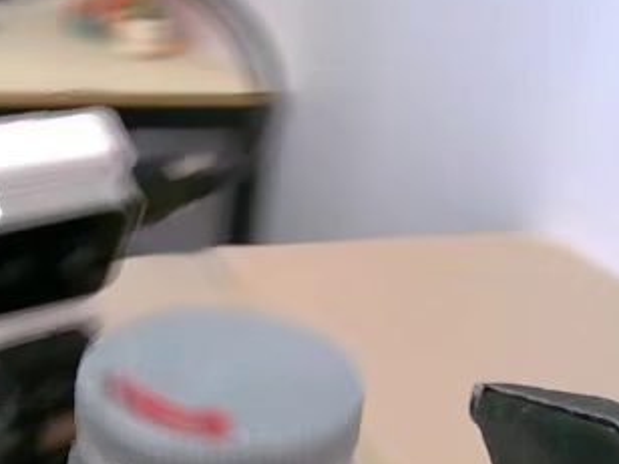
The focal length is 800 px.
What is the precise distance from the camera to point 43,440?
0.182 meters

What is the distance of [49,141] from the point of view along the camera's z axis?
0.581 feet

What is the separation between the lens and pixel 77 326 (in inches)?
7.96

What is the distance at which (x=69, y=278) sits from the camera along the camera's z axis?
0.188 meters

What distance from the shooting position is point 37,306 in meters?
0.187

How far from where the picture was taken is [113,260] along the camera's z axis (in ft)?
0.633

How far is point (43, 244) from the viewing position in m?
0.174
